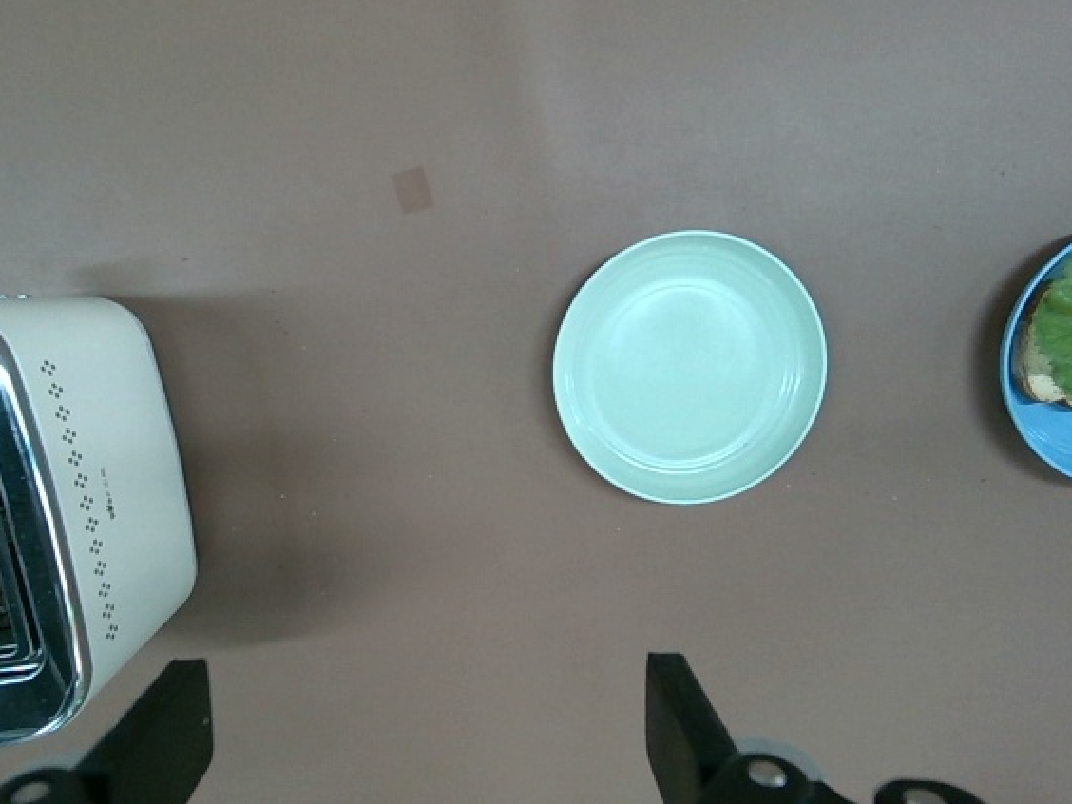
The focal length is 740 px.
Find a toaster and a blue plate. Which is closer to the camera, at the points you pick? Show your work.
Toaster: at (94, 500), depth ≈ 42.7 cm
Blue plate: at (1029, 415), depth ≈ 54.9 cm
Compare the depths: 42.7 < 54.9
Closer: toaster
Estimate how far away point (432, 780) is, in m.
0.606
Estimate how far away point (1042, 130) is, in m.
0.532
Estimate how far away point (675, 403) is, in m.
0.553
